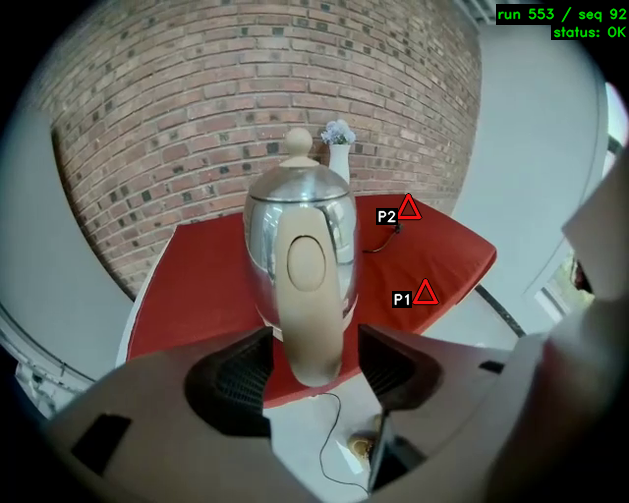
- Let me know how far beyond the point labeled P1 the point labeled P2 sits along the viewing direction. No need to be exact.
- 38 centimetres.
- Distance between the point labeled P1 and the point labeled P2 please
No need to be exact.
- 53 centimetres.
